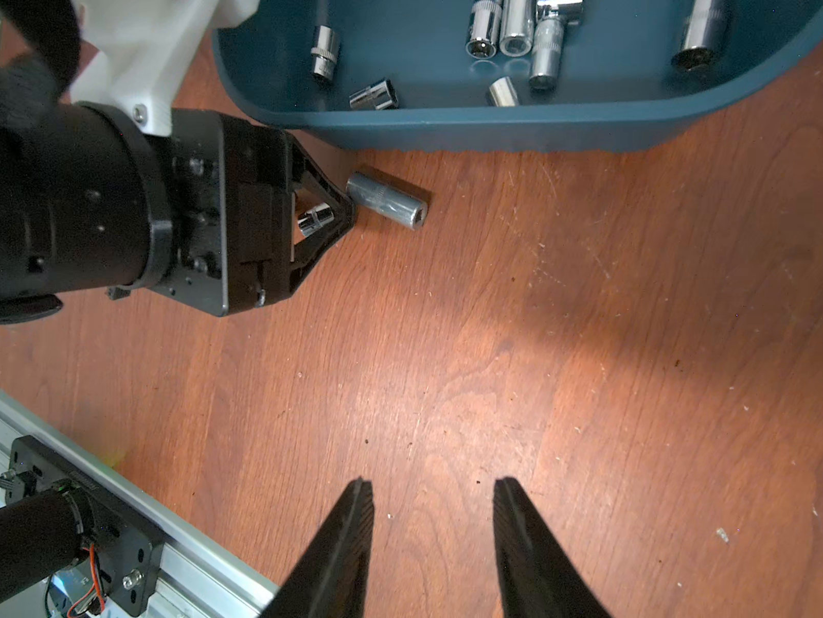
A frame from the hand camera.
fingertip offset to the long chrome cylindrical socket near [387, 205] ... left by 3.1 centimeters, up by 4.8 centimeters, forward by 13.5 centimeters
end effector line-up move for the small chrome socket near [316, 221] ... left by 7.9 centimeters, up by 3.6 centimeters
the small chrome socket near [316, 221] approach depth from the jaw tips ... 15.1 centimeters
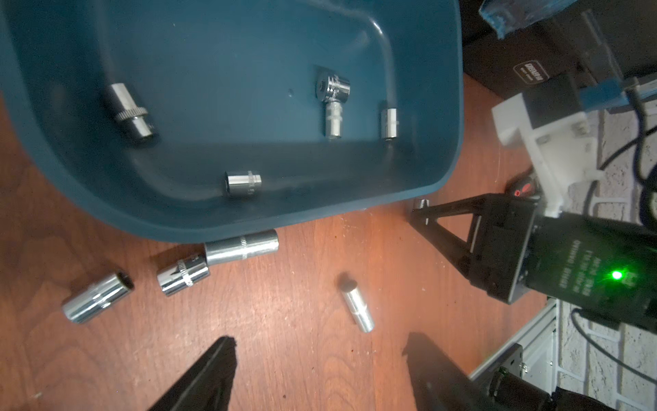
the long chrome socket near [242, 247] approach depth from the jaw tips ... 6.4 centimeters
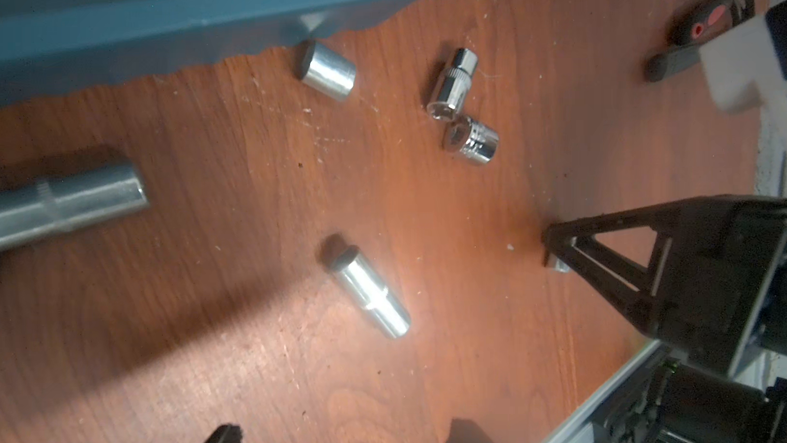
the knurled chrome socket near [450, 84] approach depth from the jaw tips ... 11.3 centimeters
